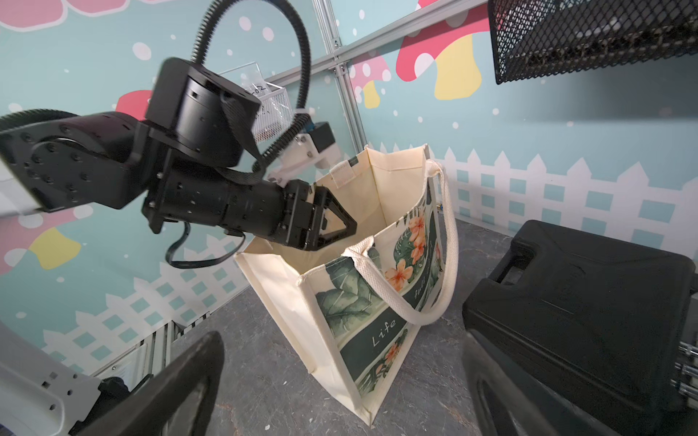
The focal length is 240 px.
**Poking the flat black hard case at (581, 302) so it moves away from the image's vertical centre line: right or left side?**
Left

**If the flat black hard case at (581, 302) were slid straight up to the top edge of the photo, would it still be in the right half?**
Yes

